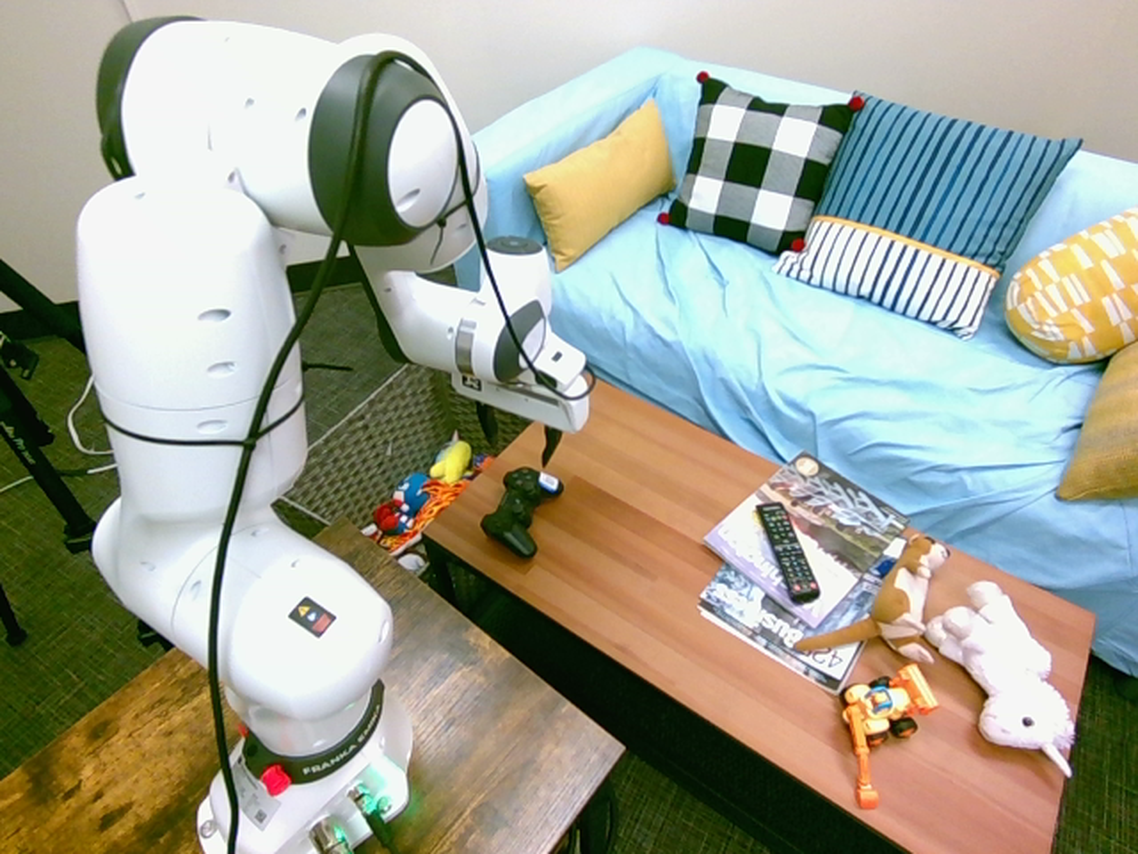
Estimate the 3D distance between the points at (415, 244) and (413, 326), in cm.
21.6
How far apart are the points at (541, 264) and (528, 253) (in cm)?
2.2
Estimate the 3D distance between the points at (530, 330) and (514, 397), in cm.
19.2
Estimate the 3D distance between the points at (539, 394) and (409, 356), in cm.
19.5
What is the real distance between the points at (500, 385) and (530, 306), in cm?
18.7
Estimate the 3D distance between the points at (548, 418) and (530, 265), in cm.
22.9
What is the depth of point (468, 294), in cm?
78.0
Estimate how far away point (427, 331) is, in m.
0.767
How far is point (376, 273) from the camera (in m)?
0.669
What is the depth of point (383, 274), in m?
0.677
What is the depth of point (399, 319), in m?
0.762
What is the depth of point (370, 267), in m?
0.660
